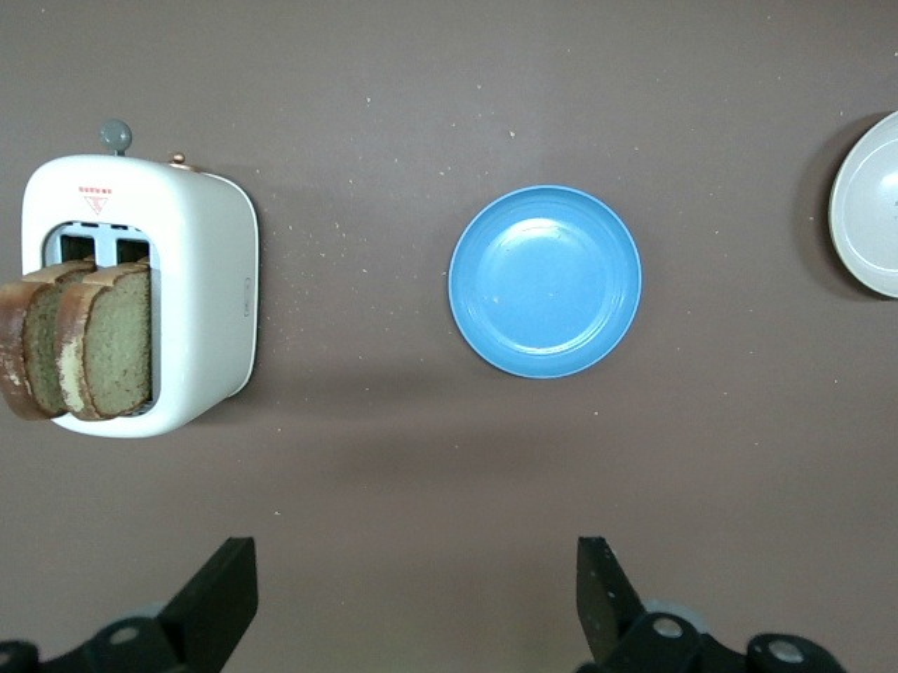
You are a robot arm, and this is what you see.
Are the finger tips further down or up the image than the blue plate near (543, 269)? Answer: The finger tips are further down in the image.
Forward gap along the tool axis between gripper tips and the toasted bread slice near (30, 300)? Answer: Roughly 190 mm ahead of the tips.
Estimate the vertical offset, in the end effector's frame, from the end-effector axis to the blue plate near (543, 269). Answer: Shift 102 mm up.
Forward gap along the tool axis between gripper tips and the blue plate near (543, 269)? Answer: Roughly 415 mm ahead of the tips.
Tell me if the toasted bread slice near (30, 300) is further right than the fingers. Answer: No.
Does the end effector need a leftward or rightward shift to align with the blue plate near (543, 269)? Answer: I'd say right.
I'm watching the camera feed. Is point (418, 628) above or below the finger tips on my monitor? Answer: In the image, point (418, 628) is below the finger tips.
